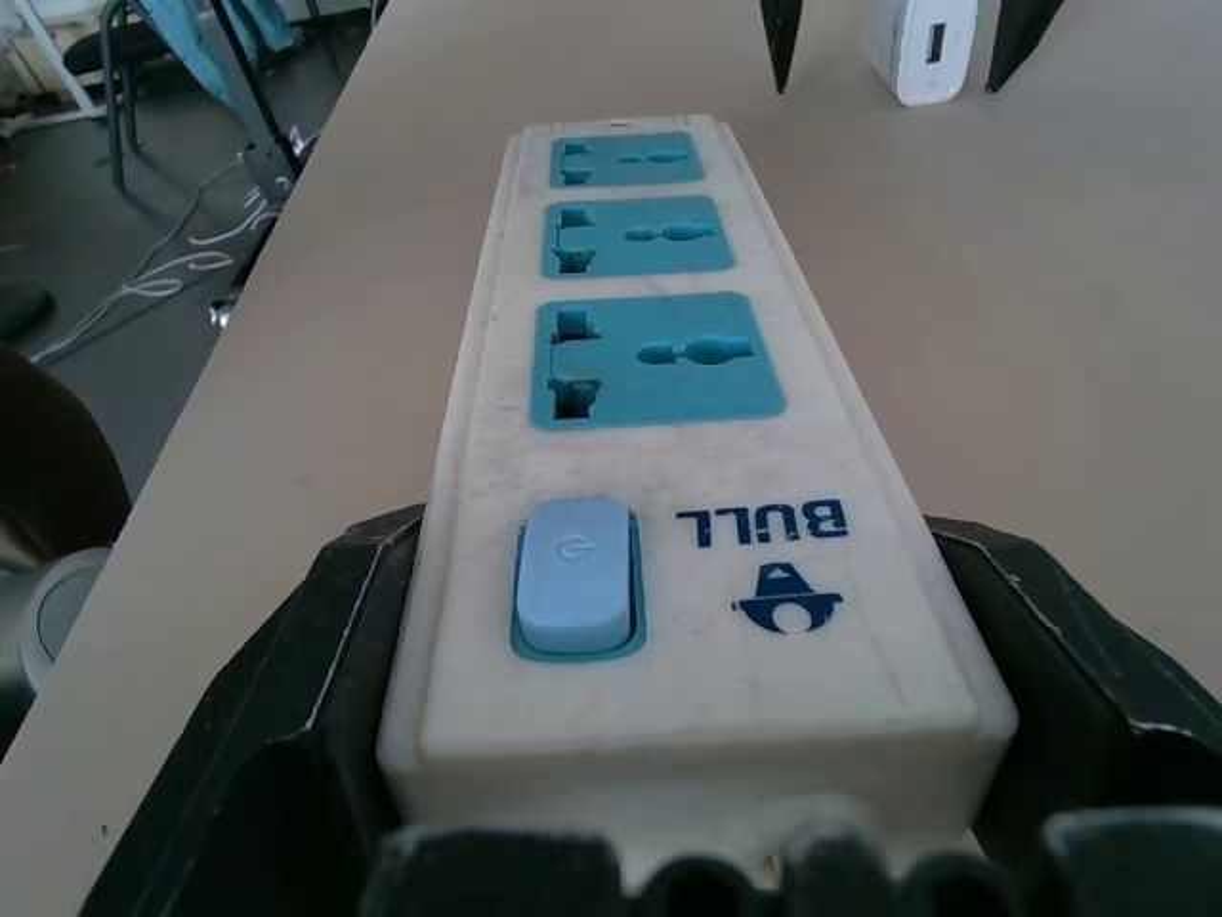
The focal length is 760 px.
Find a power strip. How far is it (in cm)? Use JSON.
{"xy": [690, 631], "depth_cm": 7.1}
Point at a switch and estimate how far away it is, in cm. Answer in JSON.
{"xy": [575, 572], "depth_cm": 7.2}
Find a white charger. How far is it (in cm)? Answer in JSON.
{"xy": [919, 39], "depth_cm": 26.0}
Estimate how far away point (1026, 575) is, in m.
0.071
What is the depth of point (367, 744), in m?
0.062
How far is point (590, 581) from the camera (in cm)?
7.1
